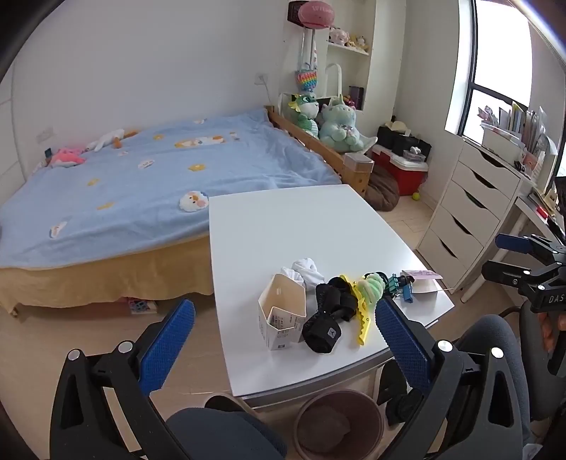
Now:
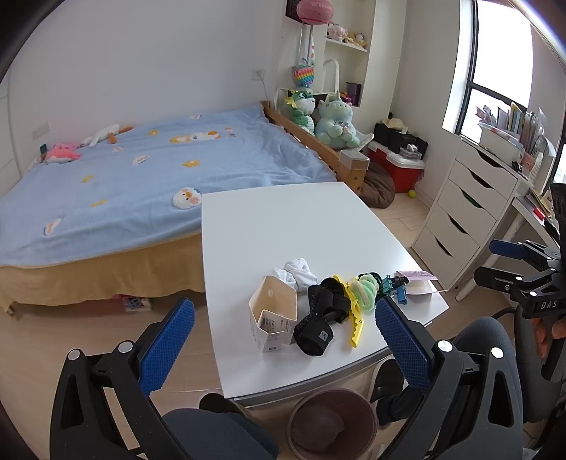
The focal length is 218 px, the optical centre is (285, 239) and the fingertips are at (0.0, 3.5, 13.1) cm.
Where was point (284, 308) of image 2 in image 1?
[292, 306]
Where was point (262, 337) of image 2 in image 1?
[271, 334]
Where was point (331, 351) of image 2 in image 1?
[339, 348]
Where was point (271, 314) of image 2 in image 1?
[281, 311]
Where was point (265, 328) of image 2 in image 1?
[274, 324]
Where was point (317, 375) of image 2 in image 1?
[325, 373]
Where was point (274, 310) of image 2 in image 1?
[283, 307]
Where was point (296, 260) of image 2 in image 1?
[304, 260]
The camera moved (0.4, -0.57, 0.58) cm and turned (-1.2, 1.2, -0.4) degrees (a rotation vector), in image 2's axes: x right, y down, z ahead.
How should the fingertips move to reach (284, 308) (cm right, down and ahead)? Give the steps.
In image 1: (292, 306)
Lens distortion: small
With the camera's turn undone = (292, 306) rotated by (1.2, -1.2, 0.4) degrees = (287, 301)
Shift in y = 301 − 308 = -7 px, too small to triangulate
Depth ≈ 19.8 cm
Right of the camera ≈ -0.1 cm
Down from the camera ≈ 6.5 cm
From the fingertips = (right, down, depth) − fingertips = (-0.1, 6.5, 19.8) − (0.0, 3.5, 13.1) = (-0.1, 3.0, 6.7) cm
Between the fingers? no
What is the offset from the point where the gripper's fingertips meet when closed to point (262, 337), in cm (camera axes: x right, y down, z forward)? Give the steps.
In image 1: (271, 334)
Lens distortion: small
With the camera's turn undone = (271, 334) rotated by (1.2, -1.2, 0.4) degrees = (266, 329)
Shift in y = 329 − 337 = -8 px, too small to triangulate
Depth ≈ 18.7 cm
Right of the camera ≈ -2.1 cm
Down from the camera ≈ 9.0 cm
From the fingertips = (right, down, depth) − fingertips = (-2.1, 9.0, 18.7) − (0.0, 3.5, 13.1) = (-2.1, 5.5, 5.6) cm
Between the fingers? no
